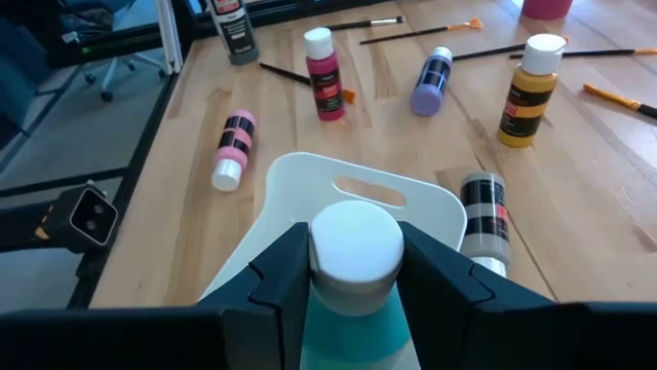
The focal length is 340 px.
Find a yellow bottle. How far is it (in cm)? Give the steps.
Position in the image: (535, 77)
Edges: (513, 146), (550, 34)
Apparent span = √((550 - 513)² + (146 - 34)²) = 118 px
Actual span ≈ 10.0 cm
Depth = focal length × actual span / apparent span = 340 × 10.0 / 118 = 28.8 cm
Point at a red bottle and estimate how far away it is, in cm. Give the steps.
Position in the image: (322, 57)
Edges: (314, 29), (335, 119)
Apparent span = √((335 - 314)² + (119 - 29)²) = 92 px
Actual span ≈ 10.0 cm
Depth = focal length × actual span / apparent span = 340 × 10.0 / 92 = 37.0 cm
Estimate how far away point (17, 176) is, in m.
1.834
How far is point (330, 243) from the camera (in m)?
0.092
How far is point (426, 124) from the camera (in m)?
0.364
